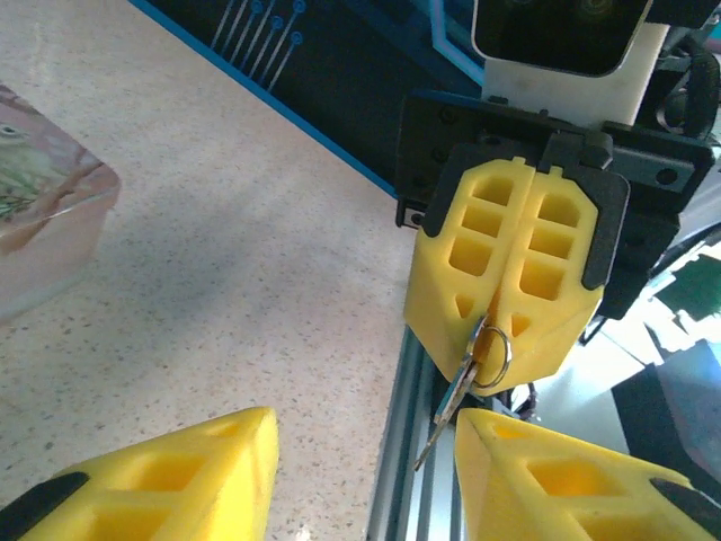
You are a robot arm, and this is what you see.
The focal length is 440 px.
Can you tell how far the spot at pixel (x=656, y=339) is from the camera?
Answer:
Approximately 108.1 cm
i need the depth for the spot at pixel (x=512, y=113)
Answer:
Approximately 14.5 cm
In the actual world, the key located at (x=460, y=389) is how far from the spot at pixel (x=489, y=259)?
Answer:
Approximately 3.5 cm
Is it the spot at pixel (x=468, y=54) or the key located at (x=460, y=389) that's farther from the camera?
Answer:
The spot at pixel (x=468, y=54)
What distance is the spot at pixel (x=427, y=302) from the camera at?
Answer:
Approximately 12.1 cm
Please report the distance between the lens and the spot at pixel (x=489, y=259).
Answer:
Approximately 11.7 cm
